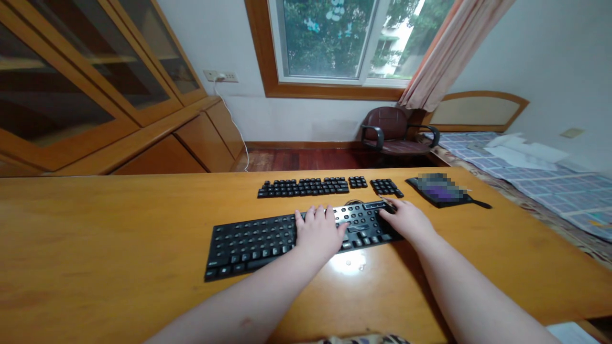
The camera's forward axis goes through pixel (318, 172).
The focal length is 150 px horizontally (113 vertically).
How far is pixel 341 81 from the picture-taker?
128.9 centimetres

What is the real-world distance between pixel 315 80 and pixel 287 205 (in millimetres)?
1428

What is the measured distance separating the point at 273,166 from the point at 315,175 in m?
1.19

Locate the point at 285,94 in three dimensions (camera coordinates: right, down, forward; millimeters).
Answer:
(-302, -954, 1384)

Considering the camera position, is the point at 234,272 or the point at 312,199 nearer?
the point at 234,272

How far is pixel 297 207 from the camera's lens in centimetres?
42.6

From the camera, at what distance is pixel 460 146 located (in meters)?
1.36

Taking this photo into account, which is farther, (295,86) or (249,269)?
(295,86)

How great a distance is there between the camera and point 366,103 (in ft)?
4.98

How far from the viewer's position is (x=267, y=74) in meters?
1.22

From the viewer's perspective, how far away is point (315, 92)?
54.19 inches

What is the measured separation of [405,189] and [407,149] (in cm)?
97.4

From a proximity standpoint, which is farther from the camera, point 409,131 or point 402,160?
point 402,160

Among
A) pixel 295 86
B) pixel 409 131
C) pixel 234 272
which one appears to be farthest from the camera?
pixel 409 131

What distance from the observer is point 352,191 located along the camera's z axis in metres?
0.48

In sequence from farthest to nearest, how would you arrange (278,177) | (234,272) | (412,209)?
(278,177) > (412,209) > (234,272)

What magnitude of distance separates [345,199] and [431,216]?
0.804 feet

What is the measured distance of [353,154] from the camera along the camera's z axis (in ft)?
6.47

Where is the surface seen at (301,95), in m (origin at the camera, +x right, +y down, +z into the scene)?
(-0.160, -0.952, 1.409)

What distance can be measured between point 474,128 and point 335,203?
7.138ft

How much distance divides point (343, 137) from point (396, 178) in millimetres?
1432

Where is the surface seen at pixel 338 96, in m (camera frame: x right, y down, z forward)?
(0.193, -0.957, 1.423)

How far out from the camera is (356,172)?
1.827 ft
